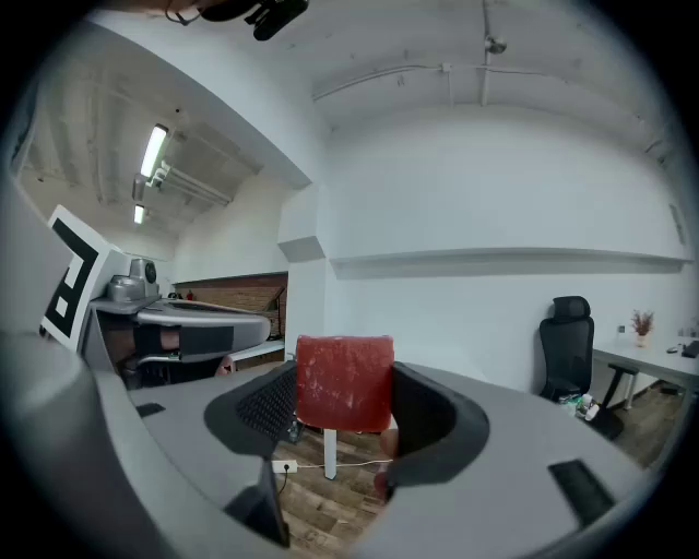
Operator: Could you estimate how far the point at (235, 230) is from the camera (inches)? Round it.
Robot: 80
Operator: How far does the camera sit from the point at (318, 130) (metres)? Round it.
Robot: 1.35
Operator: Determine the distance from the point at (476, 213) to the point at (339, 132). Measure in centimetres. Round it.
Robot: 171
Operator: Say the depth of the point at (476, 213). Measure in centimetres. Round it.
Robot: 92
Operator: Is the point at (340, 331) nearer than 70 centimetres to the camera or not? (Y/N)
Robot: N
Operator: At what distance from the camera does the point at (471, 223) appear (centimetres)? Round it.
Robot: 93
